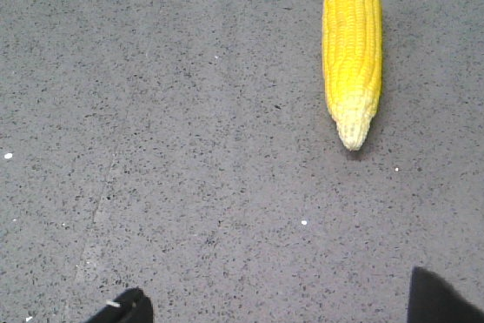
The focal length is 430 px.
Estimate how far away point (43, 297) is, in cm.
27.4
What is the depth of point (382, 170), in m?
0.331
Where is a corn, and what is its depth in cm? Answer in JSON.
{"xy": [352, 26], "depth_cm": 34.6}
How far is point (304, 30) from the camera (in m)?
0.413
